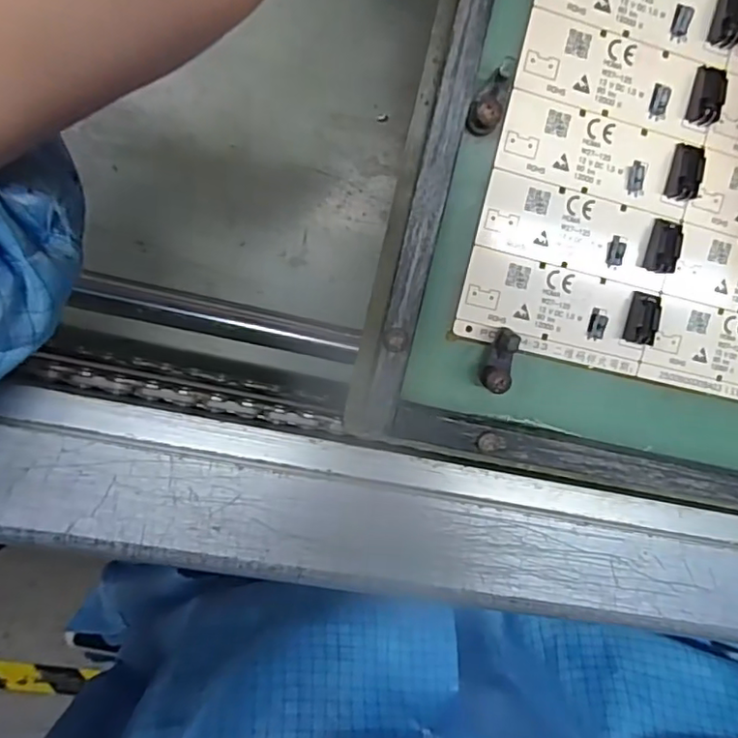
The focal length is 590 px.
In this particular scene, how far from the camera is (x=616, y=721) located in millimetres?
223

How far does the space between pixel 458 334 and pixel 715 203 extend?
3.77 inches

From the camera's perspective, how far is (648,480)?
0.617 feet

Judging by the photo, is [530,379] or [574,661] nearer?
[530,379]

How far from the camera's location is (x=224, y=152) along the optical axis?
28.1 centimetres

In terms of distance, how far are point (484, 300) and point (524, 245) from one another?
0.02 m

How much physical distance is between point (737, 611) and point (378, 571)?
131mm

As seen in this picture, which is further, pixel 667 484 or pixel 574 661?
pixel 574 661

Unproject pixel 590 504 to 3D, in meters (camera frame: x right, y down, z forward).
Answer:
(0.077, 0.046, 0.194)

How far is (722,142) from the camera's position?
0.569ft

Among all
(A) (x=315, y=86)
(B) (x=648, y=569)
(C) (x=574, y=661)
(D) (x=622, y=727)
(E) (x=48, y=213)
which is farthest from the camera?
(A) (x=315, y=86)

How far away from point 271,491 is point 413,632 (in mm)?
121

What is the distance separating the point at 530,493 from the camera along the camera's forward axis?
0.19 m

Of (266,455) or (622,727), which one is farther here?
(622,727)

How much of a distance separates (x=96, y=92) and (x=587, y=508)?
0.579ft

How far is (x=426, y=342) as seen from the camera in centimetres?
18.9

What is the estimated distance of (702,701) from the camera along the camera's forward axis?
235 millimetres

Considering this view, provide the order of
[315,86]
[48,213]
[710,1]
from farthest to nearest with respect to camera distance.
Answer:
[315,86] → [710,1] → [48,213]

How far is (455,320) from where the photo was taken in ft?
0.61

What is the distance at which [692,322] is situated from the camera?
0.19 metres

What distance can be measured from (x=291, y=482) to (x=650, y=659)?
0.595 feet

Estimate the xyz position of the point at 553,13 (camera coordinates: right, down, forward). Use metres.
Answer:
(0.057, -0.108, 0.168)

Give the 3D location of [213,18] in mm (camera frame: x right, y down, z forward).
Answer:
(-27, -63, 110)
